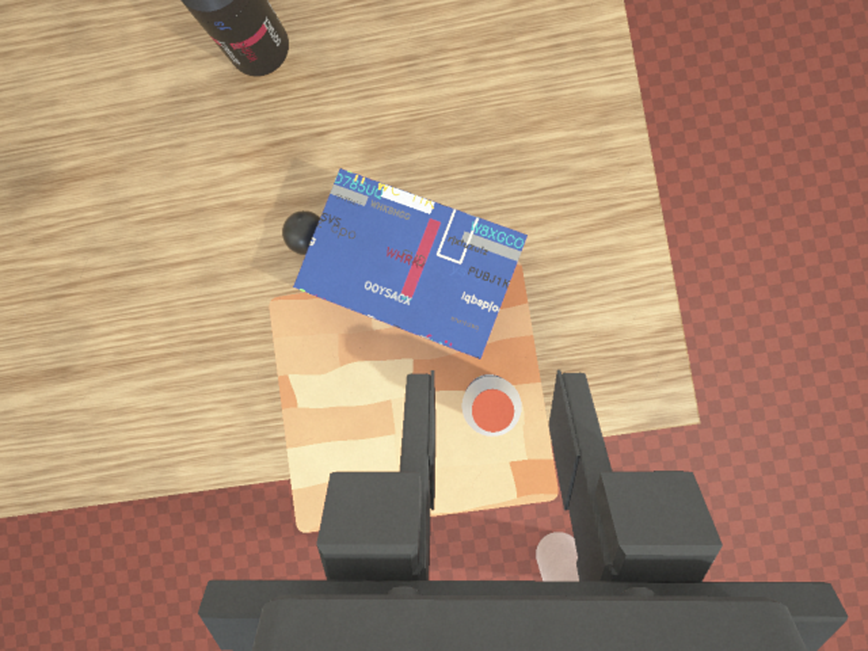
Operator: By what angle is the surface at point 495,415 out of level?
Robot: 0 degrees.
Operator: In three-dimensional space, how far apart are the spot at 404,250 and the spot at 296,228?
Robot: 11 centimetres.
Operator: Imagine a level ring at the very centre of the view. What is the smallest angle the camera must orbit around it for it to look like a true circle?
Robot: 6 degrees.
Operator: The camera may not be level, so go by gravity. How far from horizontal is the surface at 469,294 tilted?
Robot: 0 degrees.
